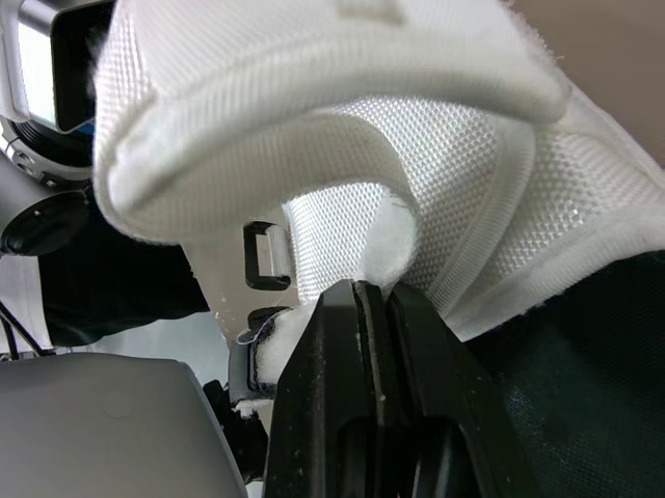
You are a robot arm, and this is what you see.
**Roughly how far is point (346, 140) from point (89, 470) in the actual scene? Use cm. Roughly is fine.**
27cm

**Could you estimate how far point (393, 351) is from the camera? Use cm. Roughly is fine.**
7cm

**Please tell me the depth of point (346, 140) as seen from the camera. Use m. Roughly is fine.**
0.06m

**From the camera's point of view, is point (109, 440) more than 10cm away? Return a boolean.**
True

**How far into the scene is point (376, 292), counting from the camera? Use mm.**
78mm

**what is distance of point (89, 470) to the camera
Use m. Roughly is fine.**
0.24m

